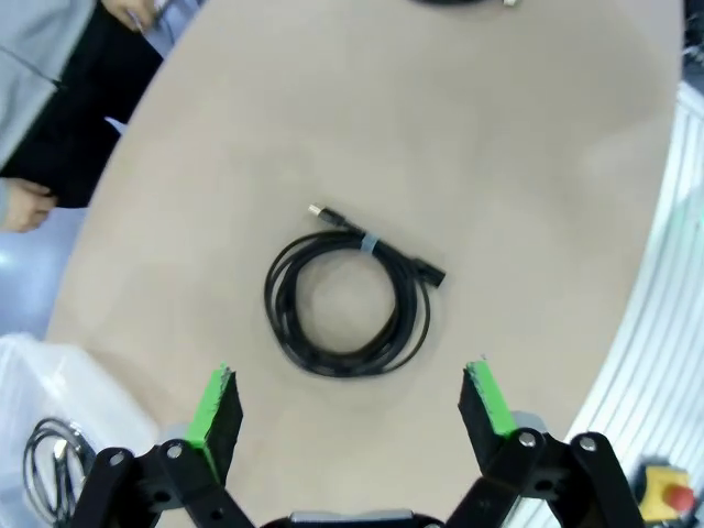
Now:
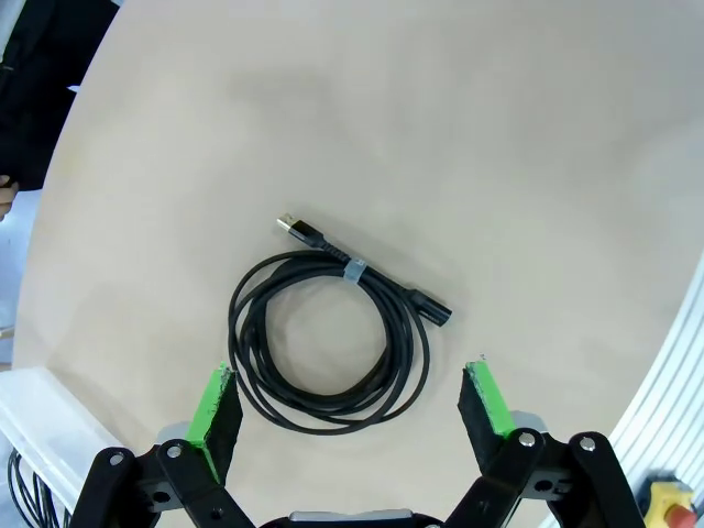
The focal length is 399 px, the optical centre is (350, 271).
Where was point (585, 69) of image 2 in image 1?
[542, 92]
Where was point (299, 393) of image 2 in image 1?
[321, 351]
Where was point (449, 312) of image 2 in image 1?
[443, 275]
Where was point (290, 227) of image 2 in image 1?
[319, 211]
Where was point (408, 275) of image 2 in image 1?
[411, 247]
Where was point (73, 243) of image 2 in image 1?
[122, 233]
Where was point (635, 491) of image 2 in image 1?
[631, 480]
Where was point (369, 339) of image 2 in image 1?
[380, 302]
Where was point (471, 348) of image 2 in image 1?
[463, 307]
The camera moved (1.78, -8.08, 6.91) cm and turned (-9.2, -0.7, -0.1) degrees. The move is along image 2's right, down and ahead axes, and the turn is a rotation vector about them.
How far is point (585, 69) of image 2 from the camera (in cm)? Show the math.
Match in image 1: (542, 92)
Lens distortion: too large to triangulate
Depth ≈ 24.8 cm
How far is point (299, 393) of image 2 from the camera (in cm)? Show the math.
Match in image 1: (321, 351)
Lens distortion: small
With the camera's turn undone = (321, 351) rotated by (9.2, 0.7, 0.1) degrees = (326, 286)
Disparity in y = 286 − 393 = -107 px
Pixels from centre = 286 − 271 = 15 px
Depth = (focal length × move down − pixels from centre × move ahead) ÷ disparity = (399 × (-8.08) − 15 × 6.91) ÷ (-107) = (-3223.92 − 103.65) ÷ (-107) = -3327.57 ÷ (-107) = 31.1 cm
